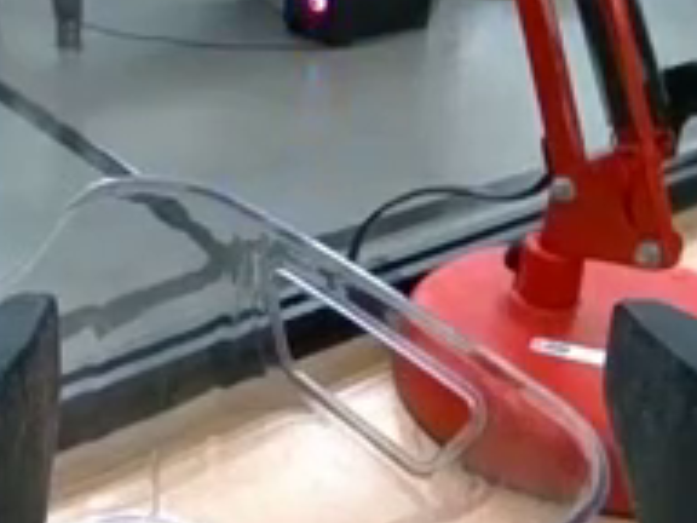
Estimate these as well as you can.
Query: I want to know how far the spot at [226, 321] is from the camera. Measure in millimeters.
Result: ~434 mm
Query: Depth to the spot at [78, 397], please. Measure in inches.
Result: ~15.4 in
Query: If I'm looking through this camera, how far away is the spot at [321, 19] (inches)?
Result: ~142.0 in
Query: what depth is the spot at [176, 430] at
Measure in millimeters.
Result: ~403 mm
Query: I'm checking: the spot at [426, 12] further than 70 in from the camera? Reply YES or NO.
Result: YES
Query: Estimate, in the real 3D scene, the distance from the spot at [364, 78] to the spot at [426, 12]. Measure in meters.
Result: ~0.614 m
